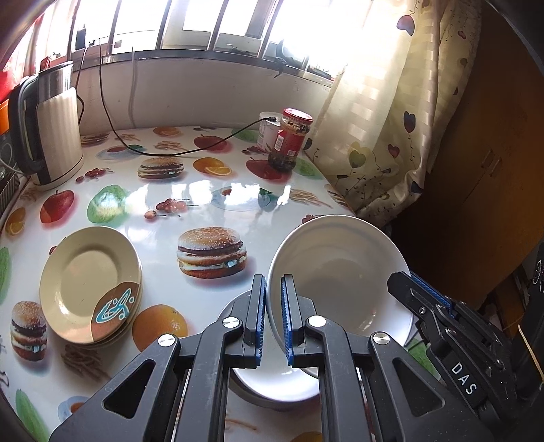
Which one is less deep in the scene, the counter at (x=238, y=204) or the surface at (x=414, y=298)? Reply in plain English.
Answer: Looks like the surface at (x=414, y=298).
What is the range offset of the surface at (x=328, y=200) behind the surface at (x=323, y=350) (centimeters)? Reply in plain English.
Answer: 37.3 cm behind.
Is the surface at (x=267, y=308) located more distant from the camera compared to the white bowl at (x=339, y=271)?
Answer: no
